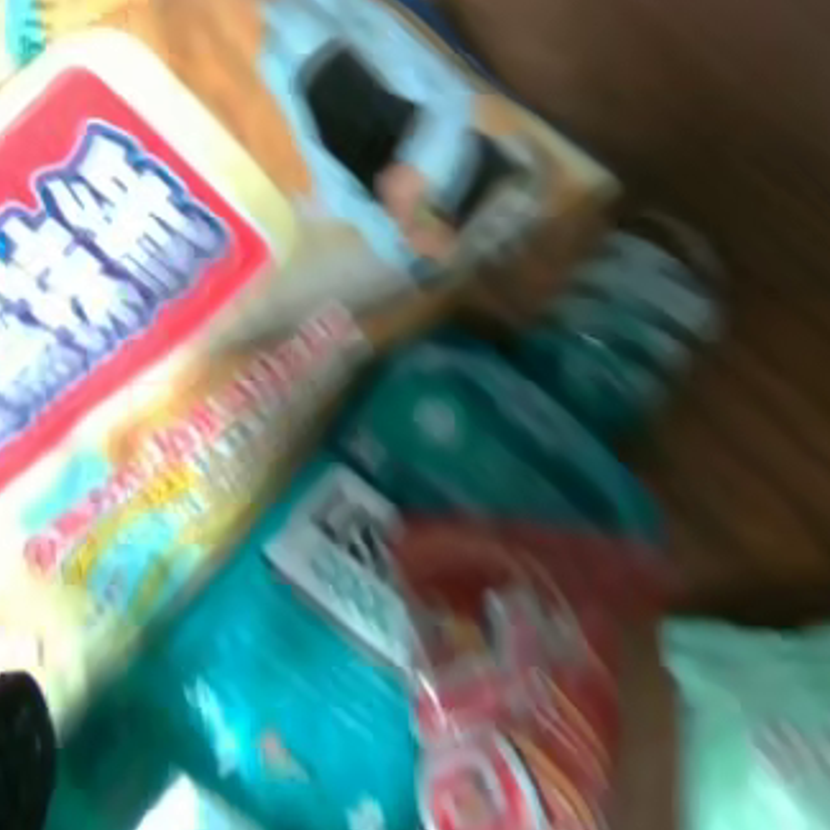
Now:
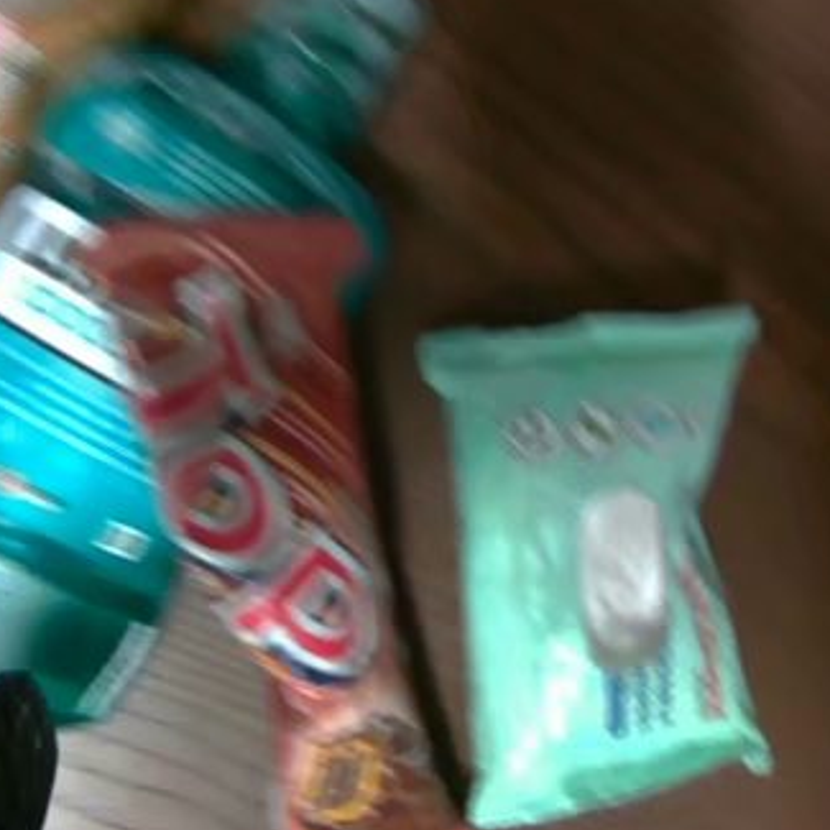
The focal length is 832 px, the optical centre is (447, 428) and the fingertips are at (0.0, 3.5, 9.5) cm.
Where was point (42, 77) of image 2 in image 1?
[365, 363]
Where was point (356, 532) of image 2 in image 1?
out of view
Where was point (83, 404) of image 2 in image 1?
[352, 677]
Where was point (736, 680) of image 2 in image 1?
out of view
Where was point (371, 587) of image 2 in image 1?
out of view
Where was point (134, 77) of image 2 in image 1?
[457, 378]
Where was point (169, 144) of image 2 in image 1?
[477, 440]
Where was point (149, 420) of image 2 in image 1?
[421, 710]
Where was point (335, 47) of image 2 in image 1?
[634, 350]
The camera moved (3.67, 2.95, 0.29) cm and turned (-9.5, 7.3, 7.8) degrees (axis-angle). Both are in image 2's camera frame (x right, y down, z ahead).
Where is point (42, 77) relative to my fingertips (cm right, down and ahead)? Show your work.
Match in image 1: (365, 363)
Lens distortion: small
Corrected for the turn = (365, 363) rotated by (9.5, -7.3, -7.8) degrees = (234, 238)
Disparity in x = 234 - 42 = 192 px
Pixels from centre = 234 - 447 = -213 px
Depth = (focal length * move right - pixels from centre * move ahead) / disparity = (832 * 3.67 - (-213) * 0.29) / 192 = (3053.44 - (-61.77)) / 192 = 3115.21 / 192 = 16.2 cm
Right of the camera = (x - centre x) * depth / focal length = (42 - 447) * 16.2 / 832 = -7.9 cm
Down from the camera = (y - centre y) * depth / focal length = (77 - 428) * 16.2 / 832 = -6.8 cm
From the fingertips = (right, down, depth) - fingertips = (-7.9, -6.8, 16.2) - (0.0, 3.5, 9.5) = (-7.9, -10.3, 6.7) cm
Is that point where the fingertips would close? no
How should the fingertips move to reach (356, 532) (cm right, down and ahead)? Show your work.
Match in image 1: out of view, so can't triangulate
Depth ~ 17.8 cm
Right of the camera = (x - centre x) * depth / focal length = (356 - 447) * 17.8 / 832 = -1.9 cm
Down from the camera = (y - centre y) * depth / focal length = (532 - 428) * 17.8 / 832 = 2.2 cm
From the fingertips = (right, down, depth) - fingertips = (-1.9, 2.2, 17.8) - (0.0, 3.5, 9.5) = (-1.9, -1.3, 8.3) cm
Is that point where the fingertips would close? no
